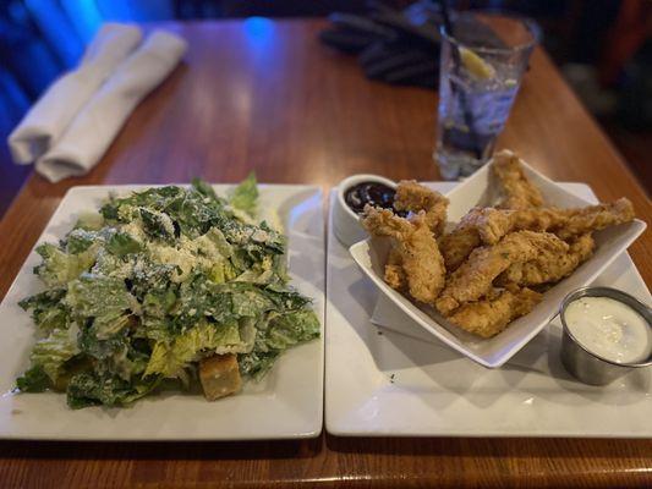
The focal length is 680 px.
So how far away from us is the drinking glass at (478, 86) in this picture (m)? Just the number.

0.616

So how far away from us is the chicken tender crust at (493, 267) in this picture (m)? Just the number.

0.451

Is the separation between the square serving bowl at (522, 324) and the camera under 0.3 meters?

no

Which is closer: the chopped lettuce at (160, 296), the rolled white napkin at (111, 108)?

chopped lettuce

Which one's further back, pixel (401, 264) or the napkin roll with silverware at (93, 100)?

napkin roll with silverware at (93, 100)

